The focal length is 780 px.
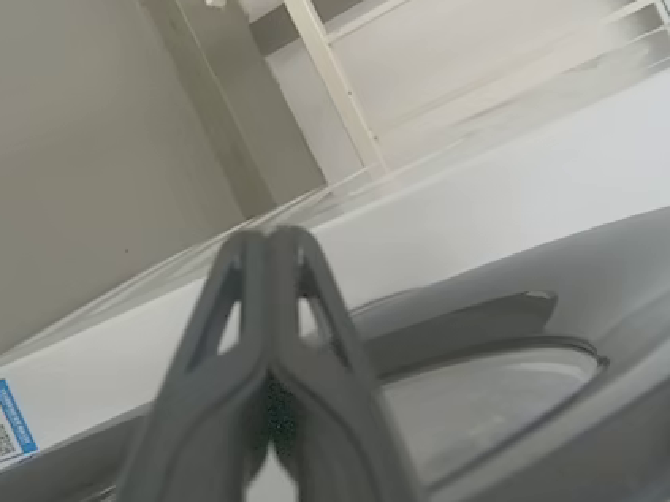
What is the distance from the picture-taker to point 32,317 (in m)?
0.807

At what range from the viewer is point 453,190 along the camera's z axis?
0.426 meters

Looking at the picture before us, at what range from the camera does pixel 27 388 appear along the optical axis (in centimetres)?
59.0

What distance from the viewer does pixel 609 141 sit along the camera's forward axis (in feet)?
1.301

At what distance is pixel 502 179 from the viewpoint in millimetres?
417

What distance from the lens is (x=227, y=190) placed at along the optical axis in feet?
4.059
